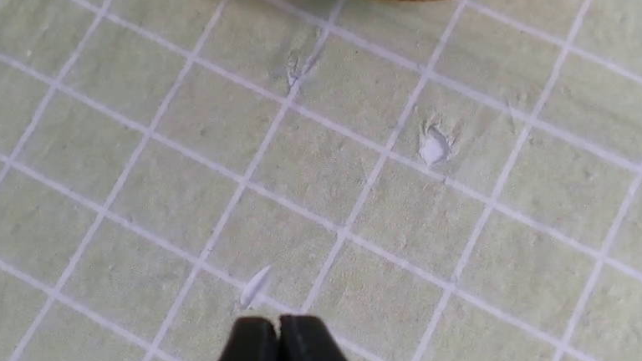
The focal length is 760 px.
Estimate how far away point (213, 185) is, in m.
0.327
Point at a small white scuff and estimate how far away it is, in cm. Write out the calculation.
Pixel: (259, 281)
Edges: (240, 309), (269, 266)
Apparent size = √((269 - 240)² + (309 - 266)²) = 52 px
True size ≈ 2.2 cm
Depth = focal length · true size / apparent size = 760 · 2.2 / 52 = 32.2 cm
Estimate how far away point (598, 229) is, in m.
0.313
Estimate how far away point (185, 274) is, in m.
0.319
